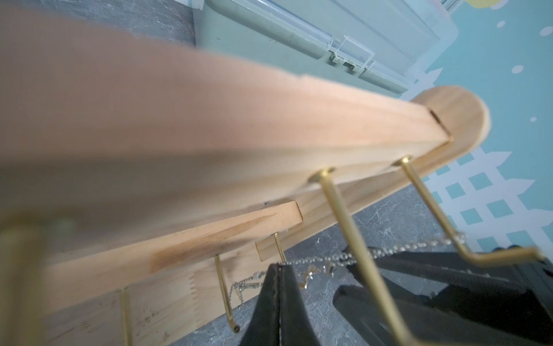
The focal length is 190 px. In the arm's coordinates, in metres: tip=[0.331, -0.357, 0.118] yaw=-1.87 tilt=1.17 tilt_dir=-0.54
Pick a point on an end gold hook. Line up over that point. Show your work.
End gold hook: pixel (434, 207)
Going straight down, the gripper lands at: (224, 294)
Gap right in the picture ≈ 0.017 m
Gap up in the picture ≈ 0.010 m
Picture right, in the arm's axes = (cos(yaw), sin(yaw)) = (cos(-1.87), sin(-1.87)) = (-0.295, -0.956)
Picture up, in the arm's axes = (-sin(yaw), cos(yaw)) = (0.956, -0.295)
Move = gap right × picture right + gap up × picture up = 0.017 × (-0.295, -0.956) + 0.010 × (0.956, -0.295) = (0.005, -0.019) m
Goal = tip + move = (0.331, -0.357) + (0.005, -0.019) = (0.336, -0.376) m
Distance to move = √(0.005² + (-0.019)²) = 0.01965 m
Lined up before moving (within 0.02 m)? 0.01965 < 0.02, so yes
